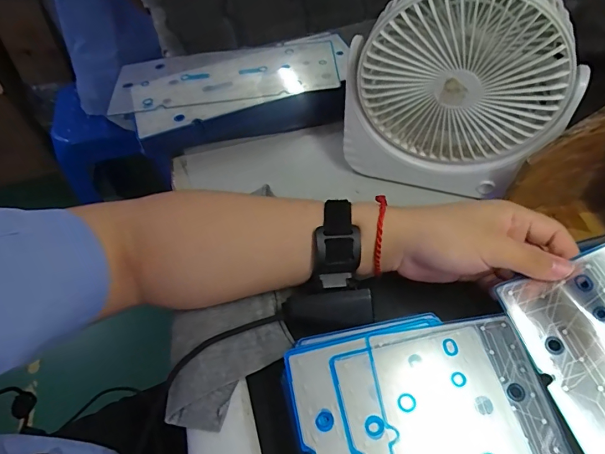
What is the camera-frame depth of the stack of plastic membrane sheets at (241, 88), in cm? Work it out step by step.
Edges: (109, 106), (347, 63)
Actual size parallel to the image plane ≈ 30.2 cm
Size in the image = √((347 − 109)² + (106 − 63)²) = 242 px
Focal length ≈ 410 px
Distance from the camera = focal length × actual size ÷ size in the image = 410 × 30.2 ÷ 242 = 51.2 cm
